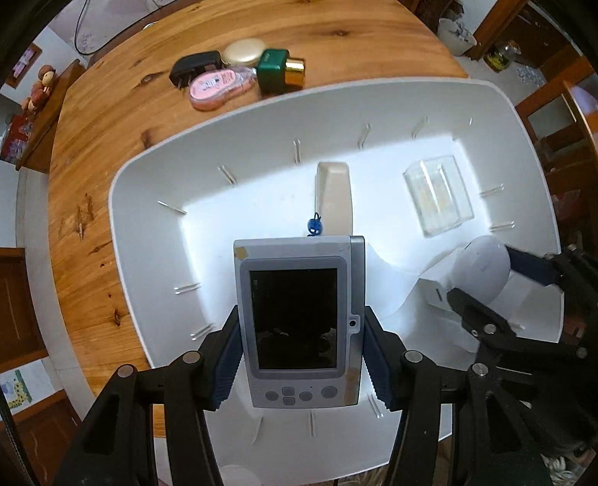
the surface at column 298, row 231 observed depth - 18.9 cm
the surface at column 316, row 106 compared to the surface at column 241, row 186, nearer - the surface at column 316, row 106
the surface at column 284, row 144 depth - 15.8 cm
depth of the surface at column 289, row 79 - 18.1 cm
